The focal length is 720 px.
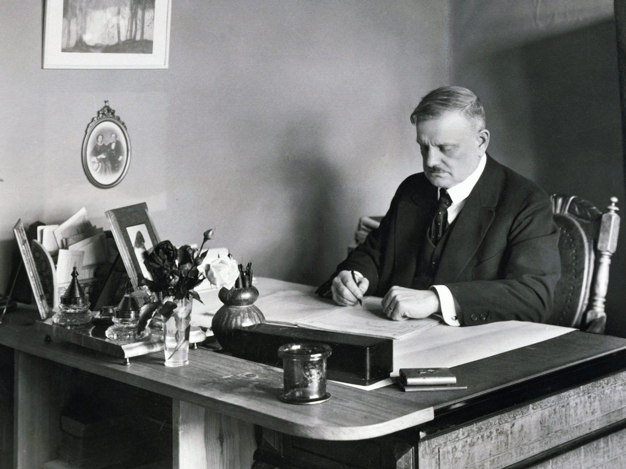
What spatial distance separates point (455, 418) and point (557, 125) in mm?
2651

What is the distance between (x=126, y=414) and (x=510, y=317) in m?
1.40

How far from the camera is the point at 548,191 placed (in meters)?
3.89

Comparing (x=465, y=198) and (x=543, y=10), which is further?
(x=543, y=10)

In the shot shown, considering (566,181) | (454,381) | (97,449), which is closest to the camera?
(454,381)

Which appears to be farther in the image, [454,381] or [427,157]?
[427,157]

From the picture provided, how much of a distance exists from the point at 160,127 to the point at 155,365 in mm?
1483

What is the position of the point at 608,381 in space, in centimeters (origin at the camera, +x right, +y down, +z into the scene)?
(83, 41, 203)

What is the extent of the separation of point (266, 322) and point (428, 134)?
1095 millimetres

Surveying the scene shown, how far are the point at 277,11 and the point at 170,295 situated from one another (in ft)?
6.99

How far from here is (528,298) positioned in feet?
8.41

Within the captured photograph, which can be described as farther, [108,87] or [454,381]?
[108,87]

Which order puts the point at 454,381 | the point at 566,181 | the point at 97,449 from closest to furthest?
the point at 454,381 → the point at 97,449 → the point at 566,181

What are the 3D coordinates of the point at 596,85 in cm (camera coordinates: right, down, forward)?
(144, -76, 367)

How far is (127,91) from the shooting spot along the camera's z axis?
2.98m

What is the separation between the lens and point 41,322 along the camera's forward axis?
2196 millimetres

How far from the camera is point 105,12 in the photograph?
9.37ft

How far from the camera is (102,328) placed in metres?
2.12

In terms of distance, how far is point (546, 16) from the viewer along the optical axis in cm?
390

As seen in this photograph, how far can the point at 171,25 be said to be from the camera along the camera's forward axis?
3.10 meters

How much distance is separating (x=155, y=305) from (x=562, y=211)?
6.96ft

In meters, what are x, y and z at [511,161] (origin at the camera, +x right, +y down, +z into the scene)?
(1.13, -0.42, 4.08)

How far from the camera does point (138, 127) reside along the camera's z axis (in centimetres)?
302
